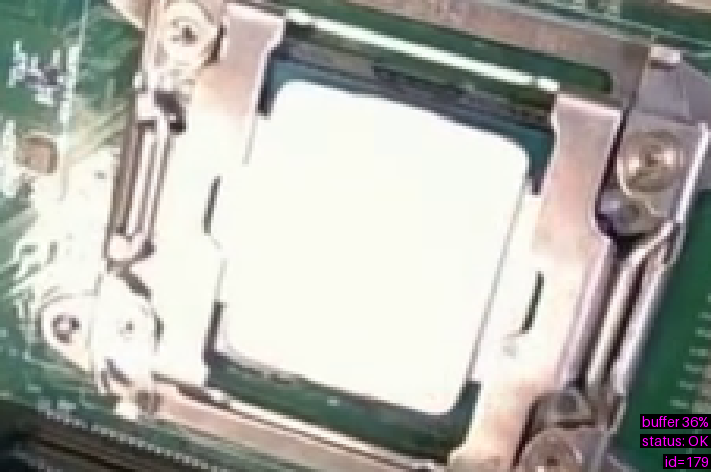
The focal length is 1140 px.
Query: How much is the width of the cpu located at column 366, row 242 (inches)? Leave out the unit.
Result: 1.6
